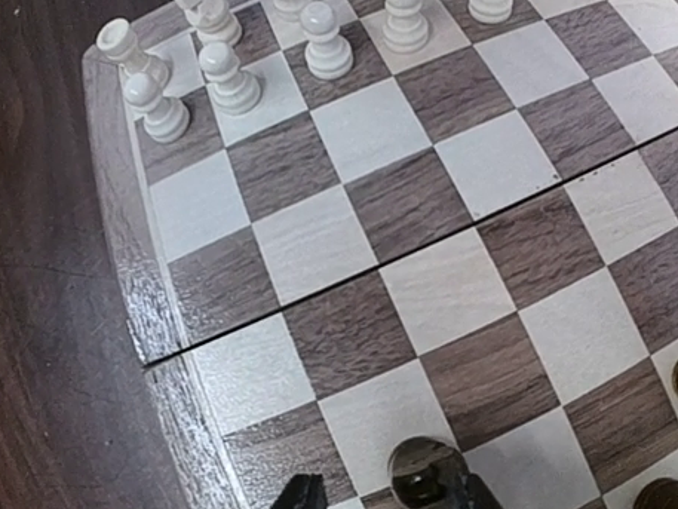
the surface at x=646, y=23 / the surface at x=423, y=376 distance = 15.3 centimeters
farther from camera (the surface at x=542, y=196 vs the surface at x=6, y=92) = the surface at x=6, y=92
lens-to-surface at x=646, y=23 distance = 15.1 centimeters
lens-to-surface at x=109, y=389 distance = 17.5 centimeters
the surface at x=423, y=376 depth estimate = 13.4 centimeters
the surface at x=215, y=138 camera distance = 16.6 centimeters
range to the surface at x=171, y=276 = 15.5 centimeters
